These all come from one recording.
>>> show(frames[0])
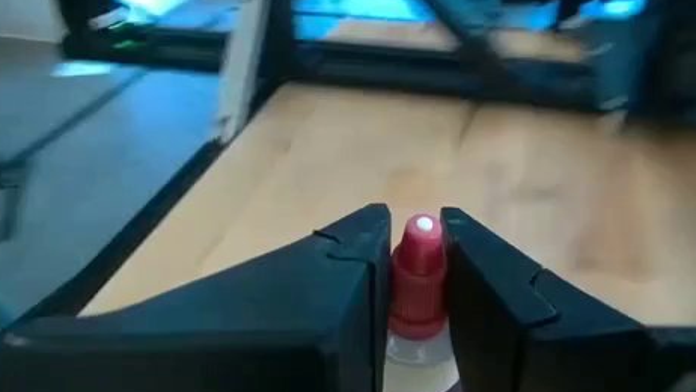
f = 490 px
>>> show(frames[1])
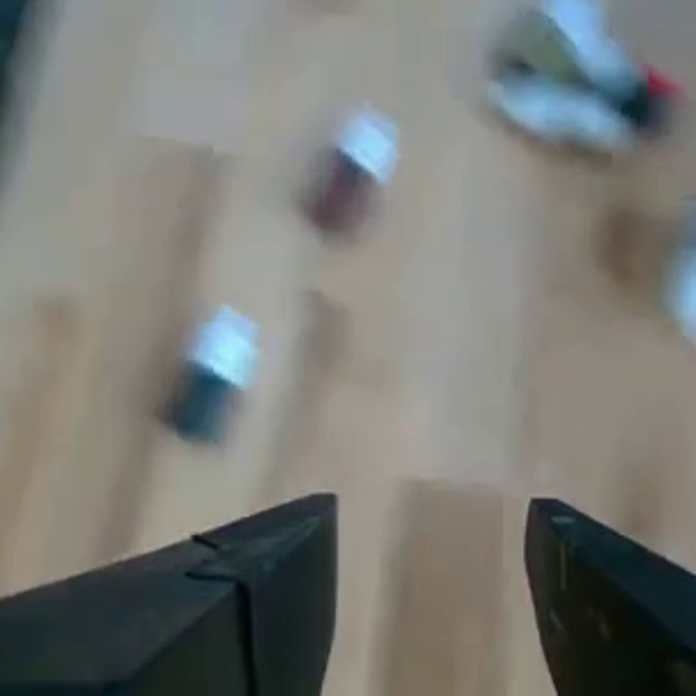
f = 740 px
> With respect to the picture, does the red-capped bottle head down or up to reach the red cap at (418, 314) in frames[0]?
Up
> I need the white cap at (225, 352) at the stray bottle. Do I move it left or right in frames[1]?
Right
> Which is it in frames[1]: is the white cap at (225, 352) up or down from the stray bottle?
Down
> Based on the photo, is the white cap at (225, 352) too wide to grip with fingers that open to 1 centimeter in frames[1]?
Yes
